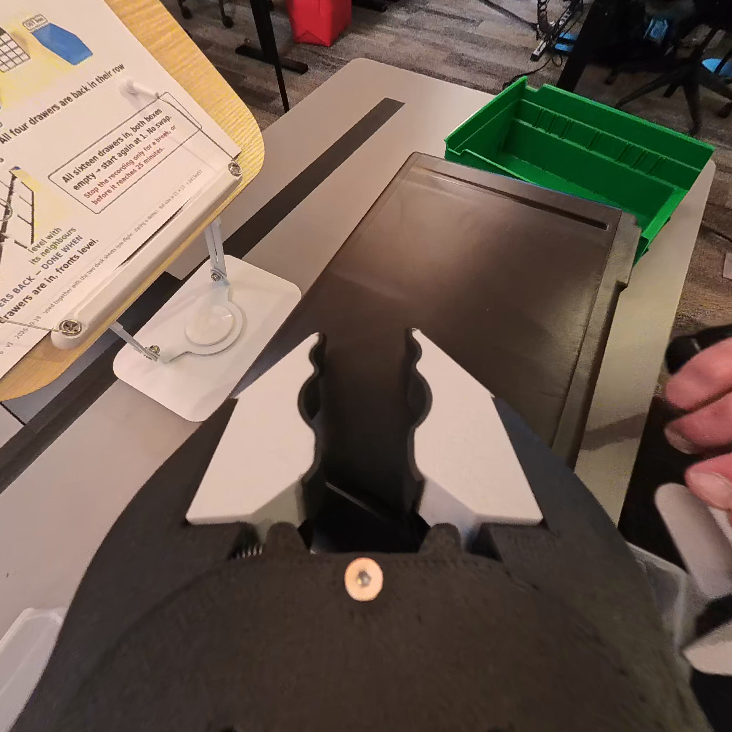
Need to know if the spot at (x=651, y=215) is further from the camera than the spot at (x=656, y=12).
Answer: No
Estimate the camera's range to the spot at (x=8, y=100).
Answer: 20.8cm
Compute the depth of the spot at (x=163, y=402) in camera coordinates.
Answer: 37.4cm
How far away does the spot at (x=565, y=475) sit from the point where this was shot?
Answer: 7.0cm
